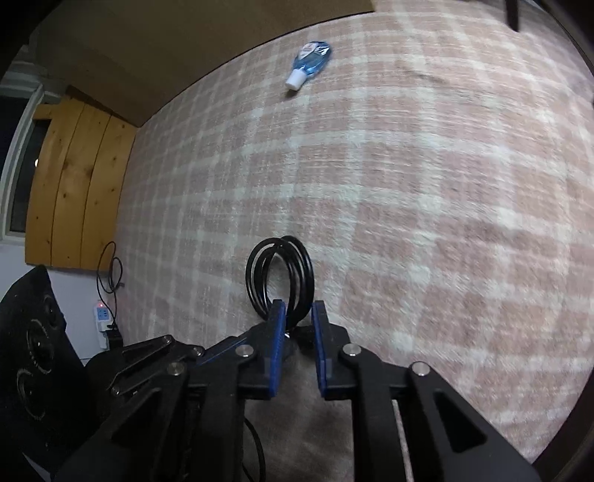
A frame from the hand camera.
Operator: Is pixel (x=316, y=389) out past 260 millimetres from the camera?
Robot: no
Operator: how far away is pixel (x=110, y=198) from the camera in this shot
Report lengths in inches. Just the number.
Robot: 15.0
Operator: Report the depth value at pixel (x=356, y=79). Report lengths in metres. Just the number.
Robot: 0.127
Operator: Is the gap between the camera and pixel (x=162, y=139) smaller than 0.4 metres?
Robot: yes
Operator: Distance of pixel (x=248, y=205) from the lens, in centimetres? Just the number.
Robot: 16.8
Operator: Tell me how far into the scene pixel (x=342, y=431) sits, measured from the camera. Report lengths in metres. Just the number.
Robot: 0.116
